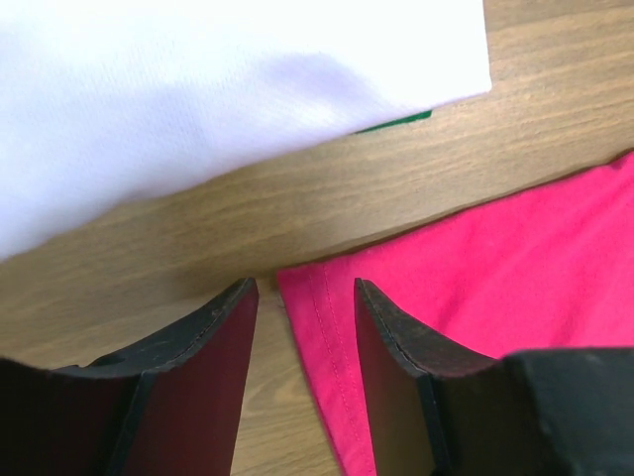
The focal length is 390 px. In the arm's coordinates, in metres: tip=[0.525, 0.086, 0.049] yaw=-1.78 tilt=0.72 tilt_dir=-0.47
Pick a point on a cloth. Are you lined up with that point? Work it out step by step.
Cloth: pixel (529, 270)
Where the gripper would land if lowered vertically: (293, 268)
Offset right in the picture ~ 0.128 m
Offset up in the picture ~ -0.011 m
Picture right, in the arm's axes = (cos(yaw), sin(yaw)) = (cos(-1.78), sin(-1.78)) = (-0.208, -0.978)
Picture up, in the arm's axes = (-sin(yaw), cos(yaw)) = (0.978, -0.208)
Move = offset right * picture right + offset up * picture up = 0.128 * (-0.208, -0.978) + (-0.011) * (0.978, -0.208) = (-0.037, -0.123) m
Target = tip + move = (0.525, 0.086) + (-0.037, -0.123) = (0.488, -0.037) m
Length of the move = sqrt((-0.037)**2 + (-0.123)**2) = 0.128 m
Lined up (within 0.02 m)? 0.128 >= 0.02, so no
